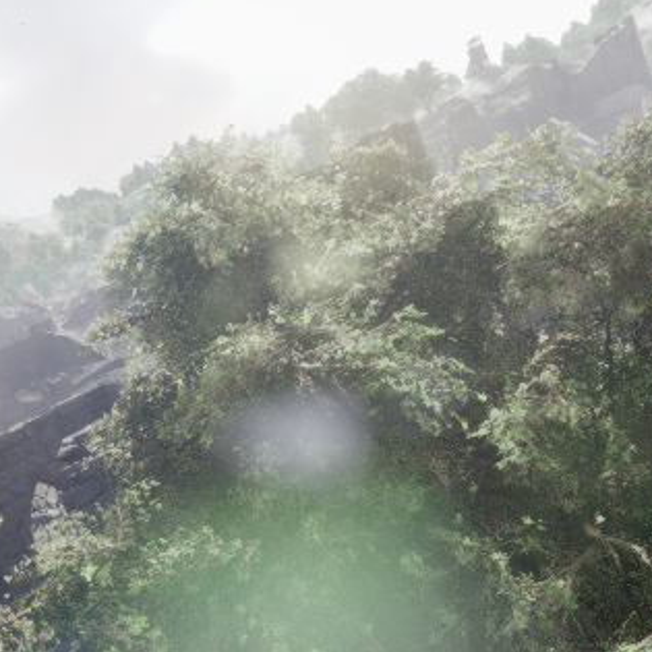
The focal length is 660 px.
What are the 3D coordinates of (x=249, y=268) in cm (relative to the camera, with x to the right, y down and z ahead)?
(-85, -63, 728)

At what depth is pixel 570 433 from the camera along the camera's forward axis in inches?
180

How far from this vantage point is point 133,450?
7.98 metres

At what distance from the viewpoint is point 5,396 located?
148ft

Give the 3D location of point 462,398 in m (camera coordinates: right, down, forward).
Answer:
(0.87, 0.47, 4.23)

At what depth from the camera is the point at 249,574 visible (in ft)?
12.2

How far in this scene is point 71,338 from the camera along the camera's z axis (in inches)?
2126

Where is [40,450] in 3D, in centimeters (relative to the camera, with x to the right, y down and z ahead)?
(-753, 329, 1721)

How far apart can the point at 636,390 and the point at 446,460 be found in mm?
1301

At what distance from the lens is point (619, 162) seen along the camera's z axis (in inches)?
656

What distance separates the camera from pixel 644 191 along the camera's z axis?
527 cm

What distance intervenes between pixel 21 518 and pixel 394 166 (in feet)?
42.2

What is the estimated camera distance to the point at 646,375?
440 centimetres

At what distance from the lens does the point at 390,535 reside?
374 centimetres

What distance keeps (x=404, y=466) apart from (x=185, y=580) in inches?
60.6
